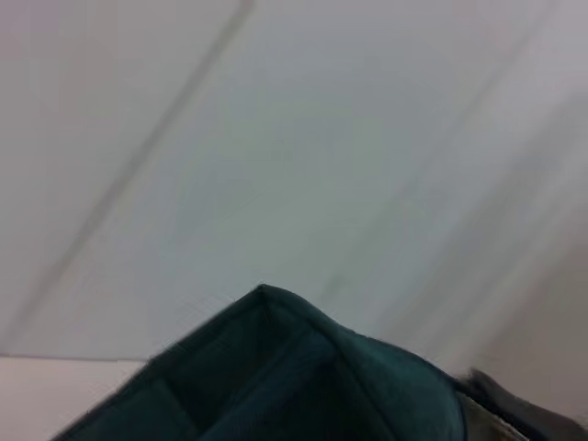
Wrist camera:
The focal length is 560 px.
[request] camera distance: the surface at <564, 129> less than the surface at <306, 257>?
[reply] no
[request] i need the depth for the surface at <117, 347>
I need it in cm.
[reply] 49.6 centimetres
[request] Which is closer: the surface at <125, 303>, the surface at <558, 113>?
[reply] the surface at <125, 303>
